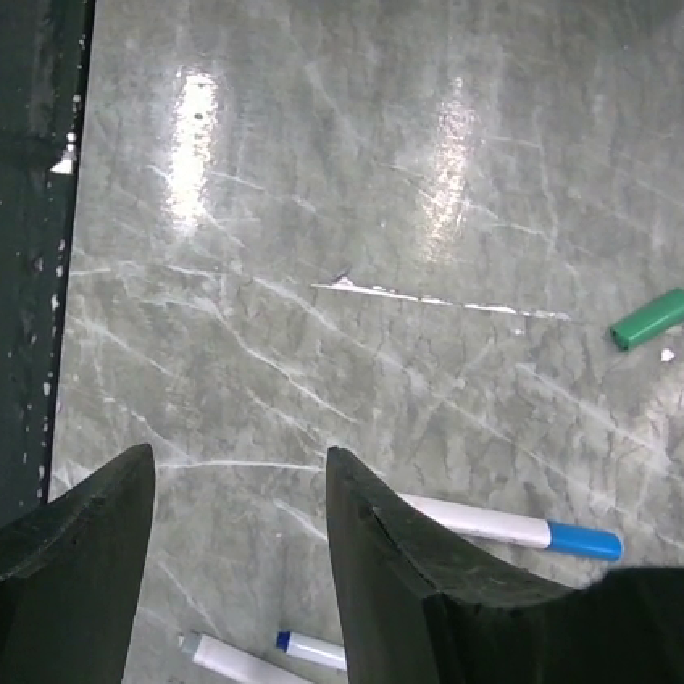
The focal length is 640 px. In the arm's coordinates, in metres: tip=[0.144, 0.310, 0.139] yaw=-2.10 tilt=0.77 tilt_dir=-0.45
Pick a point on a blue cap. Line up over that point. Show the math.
Blue cap: pixel (571, 539)
Going straight down, the gripper lands at: (272, 393)
Error right in the picture ~ 0.126 m
Error up in the picture ~ -0.059 m
Picture right, in the arm's axes = (cos(yaw), sin(yaw)) = (cos(-2.10), sin(-2.10)) = (-0.505, -0.863)
Picture up, in the arm's axes = (-sin(yaw), cos(yaw)) = (0.863, -0.505)
Move = error right * picture right + error up * picture up = 0.126 * (-0.505, -0.863) + (-0.059) * (0.863, -0.505) = (-0.115, -0.079) m
New position = tip + move = (0.144, 0.310) + (-0.115, -0.079) = (0.029, 0.231) m
Length of the move = sqrt((-0.115)**2 + (-0.079)**2) = 0.140 m
Lined up before the move (within 0.02 m)? 0.140 >= 0.02, so no
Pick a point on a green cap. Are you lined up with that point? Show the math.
Green cap: pixel (663, 313)
Going straight down, the gripper lands at: (272, 393)
Error right in the picture ~ 0.155 m
Error up in the picture ~ 0.035 m
Picture right, in the arm's axes = (cos(yaw), sin(yaw)) = (cos(-2.10), sin(-2.10)) = (-0.505, -0.863)
Picture up, in the arm's axes = (-sin(yaw), cos(yaw)) = (0.863, -0.505)
Move = error right * picture right + error up * picture up = 0.155 * (-0.505, -0.863) + 0.035 * (0.863, -0.505) = (-0.048, -0.151) m
New position = tip + move = (0.144, 0.310) + (-0.048, -0.151) = (0.096, 0.159) m
Length of the move = sqrt((-0.048)**2 + (-0.151)**2) = 0.158 m
Lined up (within 0.02 m)? 0.158 >= 0.02, so no
